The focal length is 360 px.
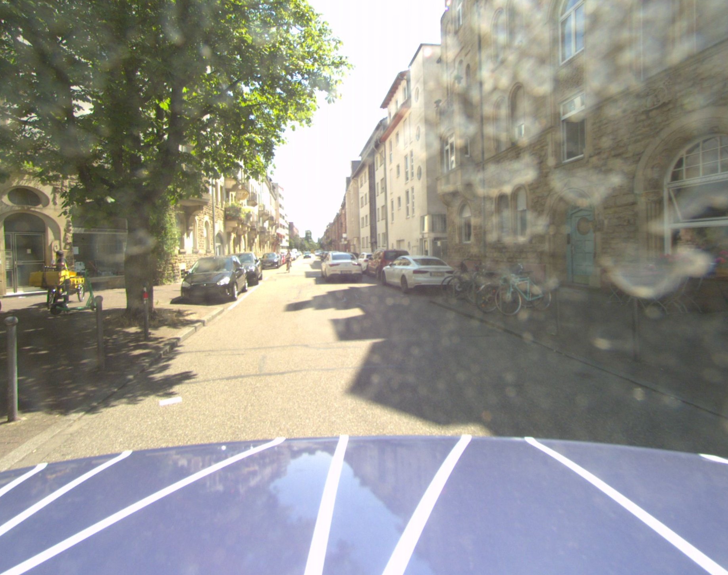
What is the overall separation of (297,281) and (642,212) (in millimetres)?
14861

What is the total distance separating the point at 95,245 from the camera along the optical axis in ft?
58.7

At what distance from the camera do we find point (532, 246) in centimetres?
1348

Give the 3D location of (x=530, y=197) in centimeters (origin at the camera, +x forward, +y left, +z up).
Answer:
(1331, -605, 331)

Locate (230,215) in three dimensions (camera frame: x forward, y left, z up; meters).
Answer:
(30.48, 11.73, 6.27)

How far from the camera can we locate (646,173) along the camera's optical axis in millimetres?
8849

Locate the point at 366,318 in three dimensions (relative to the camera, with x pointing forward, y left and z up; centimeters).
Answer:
(901, -5, -75)

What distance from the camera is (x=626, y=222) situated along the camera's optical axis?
955 cm

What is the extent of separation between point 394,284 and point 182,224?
13.1 meters

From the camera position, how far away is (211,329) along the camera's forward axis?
834cm

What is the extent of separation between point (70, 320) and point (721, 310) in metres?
14.5

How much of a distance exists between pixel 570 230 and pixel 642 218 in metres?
2.98

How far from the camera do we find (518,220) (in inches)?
571

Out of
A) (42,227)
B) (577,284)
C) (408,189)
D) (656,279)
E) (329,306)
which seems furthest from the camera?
(408,189)

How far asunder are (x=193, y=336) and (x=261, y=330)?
138cm

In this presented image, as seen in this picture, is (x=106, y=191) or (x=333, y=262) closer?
(x=106, y=191)

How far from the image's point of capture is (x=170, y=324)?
8.06 m

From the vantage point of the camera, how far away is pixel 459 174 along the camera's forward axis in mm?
17190

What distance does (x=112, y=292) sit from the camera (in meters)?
15.1

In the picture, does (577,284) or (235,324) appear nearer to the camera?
(235,324)

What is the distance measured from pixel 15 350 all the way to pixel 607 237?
44.5 feet

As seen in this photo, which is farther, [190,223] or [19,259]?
[190,223]

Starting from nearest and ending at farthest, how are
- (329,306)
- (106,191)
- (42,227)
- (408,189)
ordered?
(106,191), (329,306), (42,227), (408,189)
